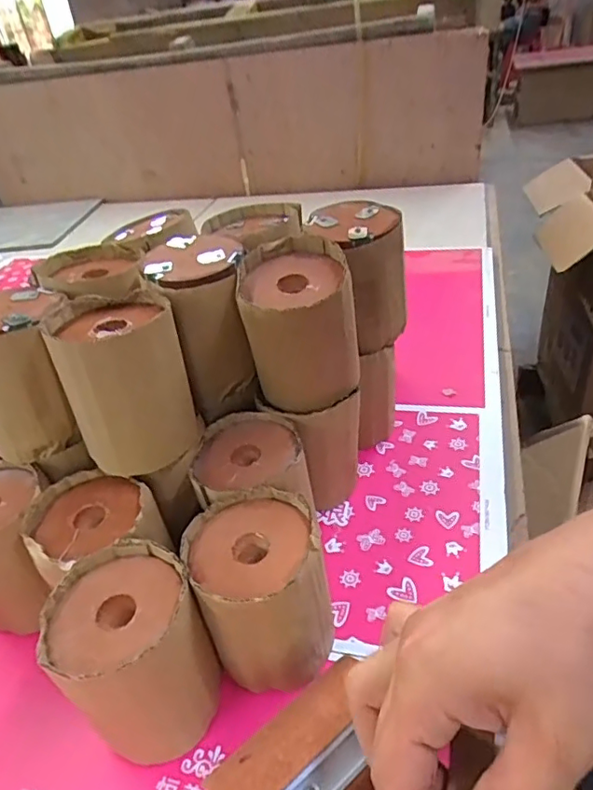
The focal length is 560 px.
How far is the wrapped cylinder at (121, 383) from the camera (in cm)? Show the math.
Edges: (97, 296), (143, 476)
Real size ~ 13.7 cm
Size in pixels = sqrt((143 - 97)**2 + (476 - 296)**2) = 186 px
Distance = focal length * real size / size in pixels = 560 * 13.7 / 186 = 41.2 cm
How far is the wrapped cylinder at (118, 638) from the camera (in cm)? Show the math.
Edges: (135, 539), (135, 764)
Real size ~ 14.0 cm
Size in pixels = 764 - 539 = 225 px
Distance = focal length * real size / size in pixels = 560 * 14.0 / 225 = 34.8 cm
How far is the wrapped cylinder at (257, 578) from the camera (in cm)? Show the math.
Edges: (261, 487), (261, 692)
Real size ~ 13.8 cm
Size in pixels = 692 - 487 = 205 px
Distance = focal length * real size / size in pixels = 560 * 13.8 / 205 = 37.7 cm
